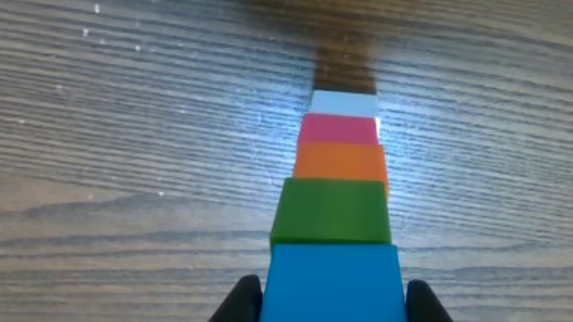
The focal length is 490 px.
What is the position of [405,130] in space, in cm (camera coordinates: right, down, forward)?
(5.0, -1.3, 20.1)

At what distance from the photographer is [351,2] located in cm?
18.2

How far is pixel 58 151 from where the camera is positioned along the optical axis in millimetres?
224

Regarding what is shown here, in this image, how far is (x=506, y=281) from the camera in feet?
0.746

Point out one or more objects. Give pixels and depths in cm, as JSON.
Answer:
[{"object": "blue cube", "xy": [330, 292], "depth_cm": 8.6}]

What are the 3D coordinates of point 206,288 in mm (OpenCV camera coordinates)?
(-39, 63, 248)

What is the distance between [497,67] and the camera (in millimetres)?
185

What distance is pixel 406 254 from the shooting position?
22.7cm

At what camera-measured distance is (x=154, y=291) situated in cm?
25.2

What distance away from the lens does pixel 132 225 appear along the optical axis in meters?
0.236

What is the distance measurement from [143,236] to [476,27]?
174 mm

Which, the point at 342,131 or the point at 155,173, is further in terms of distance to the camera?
the point at 155,173

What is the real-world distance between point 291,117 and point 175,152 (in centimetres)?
5.4

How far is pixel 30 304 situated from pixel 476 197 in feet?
0.748

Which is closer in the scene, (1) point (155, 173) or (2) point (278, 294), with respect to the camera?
(2) point (278, 294)

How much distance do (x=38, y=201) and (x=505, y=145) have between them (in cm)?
21.0

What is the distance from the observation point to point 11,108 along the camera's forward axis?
217 millimetres

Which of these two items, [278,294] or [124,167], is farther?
[124,167]
